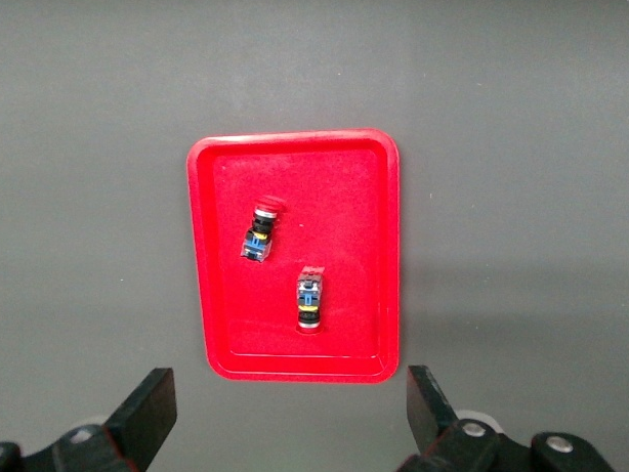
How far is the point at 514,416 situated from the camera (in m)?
0.538

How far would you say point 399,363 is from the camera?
545 millimetres

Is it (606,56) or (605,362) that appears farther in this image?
(605,362)

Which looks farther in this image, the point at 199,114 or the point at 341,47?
the point at 199,114

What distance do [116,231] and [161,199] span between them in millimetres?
86

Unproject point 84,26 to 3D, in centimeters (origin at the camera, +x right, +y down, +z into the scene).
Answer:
(-29.5, -27.0, 51.3)

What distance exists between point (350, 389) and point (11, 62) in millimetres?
641

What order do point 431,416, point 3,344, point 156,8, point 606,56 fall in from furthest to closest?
point 3,344 > point 156,8 > point 606,56 > point 431,416

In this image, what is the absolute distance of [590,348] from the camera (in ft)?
1.669

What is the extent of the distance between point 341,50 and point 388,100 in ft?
0.271

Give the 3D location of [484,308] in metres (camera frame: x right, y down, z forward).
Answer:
(0.223, 0.096, 0.517)

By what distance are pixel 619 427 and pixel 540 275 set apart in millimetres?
241

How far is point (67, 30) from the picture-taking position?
0.516m

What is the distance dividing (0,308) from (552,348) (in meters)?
0.804

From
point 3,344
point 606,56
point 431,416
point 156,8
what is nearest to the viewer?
point 431,416

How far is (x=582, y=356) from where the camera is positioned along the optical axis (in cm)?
51.2

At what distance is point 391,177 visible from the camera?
481mm

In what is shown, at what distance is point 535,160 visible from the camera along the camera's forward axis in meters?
0.476

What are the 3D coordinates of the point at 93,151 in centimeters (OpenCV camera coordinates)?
(-30.1, -11.6, 54.3)

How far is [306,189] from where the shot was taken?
51.7 centimetres

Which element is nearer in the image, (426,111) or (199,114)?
(426,111)

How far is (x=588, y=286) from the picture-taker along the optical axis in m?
0.495

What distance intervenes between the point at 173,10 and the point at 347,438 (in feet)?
2.055
